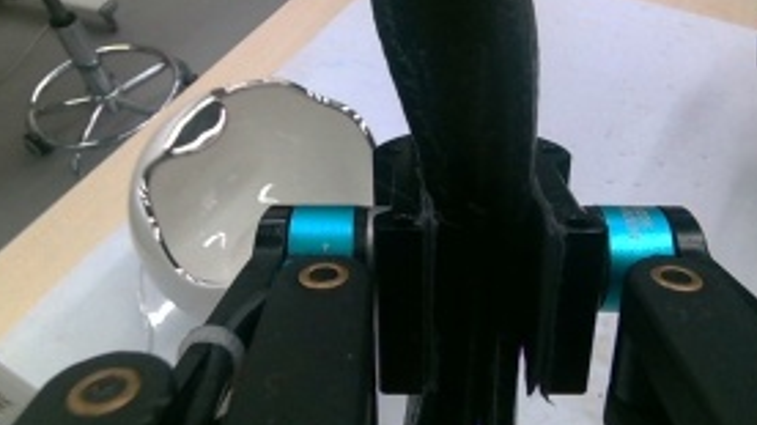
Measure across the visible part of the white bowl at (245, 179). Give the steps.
Actual span ≈ 13.1 cm
Opposite edges: (138, 245), (349, 108)
Span in the image = √((349 − 138)² + (245 − 108)²) = 252 px
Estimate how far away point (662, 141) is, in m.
0.435
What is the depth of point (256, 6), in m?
1.674
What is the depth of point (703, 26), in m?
0.522
